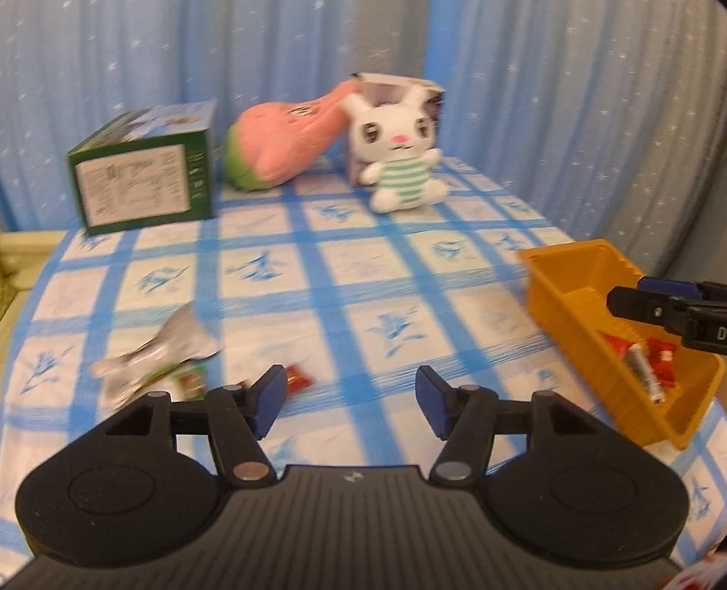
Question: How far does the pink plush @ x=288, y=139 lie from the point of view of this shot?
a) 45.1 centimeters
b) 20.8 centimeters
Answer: a

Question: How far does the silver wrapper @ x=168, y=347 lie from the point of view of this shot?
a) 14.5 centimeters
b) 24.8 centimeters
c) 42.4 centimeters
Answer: b

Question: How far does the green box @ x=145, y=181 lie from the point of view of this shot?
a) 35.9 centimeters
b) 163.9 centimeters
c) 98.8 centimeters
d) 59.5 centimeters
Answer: a

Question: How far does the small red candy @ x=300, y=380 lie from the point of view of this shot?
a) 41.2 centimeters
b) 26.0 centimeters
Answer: b

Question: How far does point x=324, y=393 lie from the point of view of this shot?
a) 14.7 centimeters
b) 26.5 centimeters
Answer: b

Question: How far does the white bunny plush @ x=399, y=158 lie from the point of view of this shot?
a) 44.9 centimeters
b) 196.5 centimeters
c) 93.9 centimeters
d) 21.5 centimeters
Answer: a

